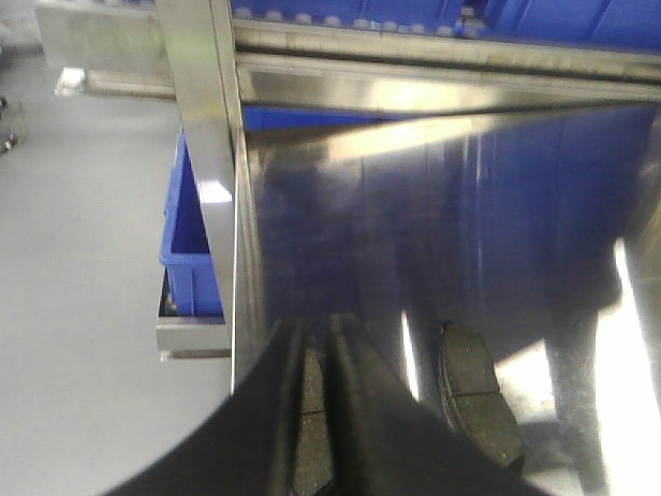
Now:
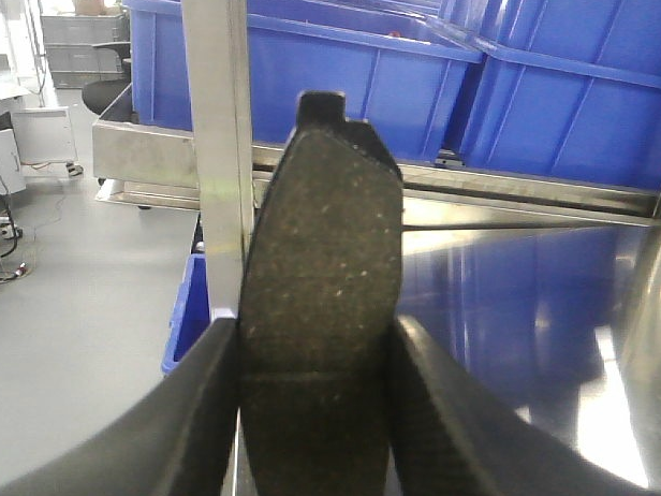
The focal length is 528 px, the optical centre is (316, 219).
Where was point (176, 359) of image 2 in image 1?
[173, 250]
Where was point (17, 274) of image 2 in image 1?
[7, 146]
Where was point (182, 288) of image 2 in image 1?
[174, 174]
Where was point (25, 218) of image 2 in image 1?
[7, 85]
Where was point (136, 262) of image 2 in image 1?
[129, 130]
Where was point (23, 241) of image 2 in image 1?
[8, 110]
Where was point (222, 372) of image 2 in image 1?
on the gripper
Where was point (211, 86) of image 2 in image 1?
out of view
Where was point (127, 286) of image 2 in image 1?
[122, 156]
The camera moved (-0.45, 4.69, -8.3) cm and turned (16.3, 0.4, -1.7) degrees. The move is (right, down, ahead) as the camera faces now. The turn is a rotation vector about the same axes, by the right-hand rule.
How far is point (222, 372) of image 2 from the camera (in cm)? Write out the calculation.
In image 1: it moves with the camera, so can't triangulate
Estimated depth ~ 9.5 cm
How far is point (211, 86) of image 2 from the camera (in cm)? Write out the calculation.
In image 1: out of view, so can't triangulate
Estimated depth ~ 57.1 cm
